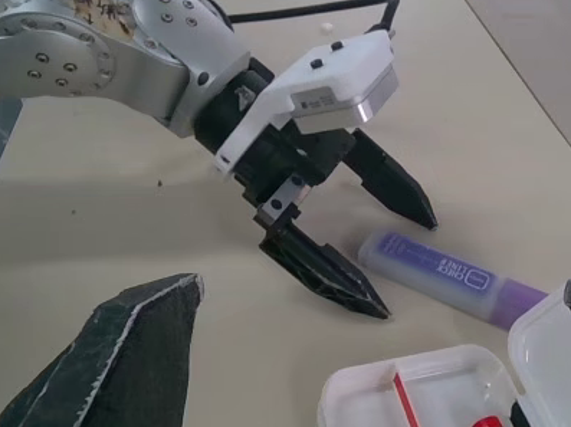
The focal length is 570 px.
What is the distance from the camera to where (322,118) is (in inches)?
10.09

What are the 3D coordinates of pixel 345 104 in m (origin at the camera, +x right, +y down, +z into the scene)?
(0.026, -0.047, 0.244)

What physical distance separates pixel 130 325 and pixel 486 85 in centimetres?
43.8

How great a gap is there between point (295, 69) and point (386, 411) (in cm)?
16.1

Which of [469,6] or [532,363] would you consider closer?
[532,363]

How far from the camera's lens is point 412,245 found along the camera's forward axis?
1.002ft

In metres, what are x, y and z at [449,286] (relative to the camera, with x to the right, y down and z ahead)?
(0.086, 0.038, 0.289)

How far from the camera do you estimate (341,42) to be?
265 mm

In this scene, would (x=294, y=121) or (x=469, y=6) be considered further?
(x=469, y=6)

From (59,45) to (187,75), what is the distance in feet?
0.188

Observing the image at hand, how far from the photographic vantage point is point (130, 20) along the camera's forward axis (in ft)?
0.916

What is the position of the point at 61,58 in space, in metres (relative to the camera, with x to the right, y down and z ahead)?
(-0.101, -0.070, 0.270)

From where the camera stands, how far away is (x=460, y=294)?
0.286m

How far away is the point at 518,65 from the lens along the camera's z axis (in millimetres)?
476

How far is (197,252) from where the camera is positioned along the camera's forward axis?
0.323 metres

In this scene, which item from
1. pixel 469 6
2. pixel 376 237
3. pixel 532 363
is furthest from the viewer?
pixel 469 6

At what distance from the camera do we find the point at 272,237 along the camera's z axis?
28.6 cm

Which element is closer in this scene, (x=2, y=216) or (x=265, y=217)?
(x=265, y=217)

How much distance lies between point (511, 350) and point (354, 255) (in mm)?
103

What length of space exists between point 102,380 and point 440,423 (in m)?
0.209

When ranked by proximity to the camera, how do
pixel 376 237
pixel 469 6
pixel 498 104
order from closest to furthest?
pixel 376 237
pixel 498 104
pixel 469 6

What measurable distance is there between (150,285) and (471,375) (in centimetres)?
20.6

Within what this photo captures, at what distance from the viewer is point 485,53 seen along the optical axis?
49.1 centimetres
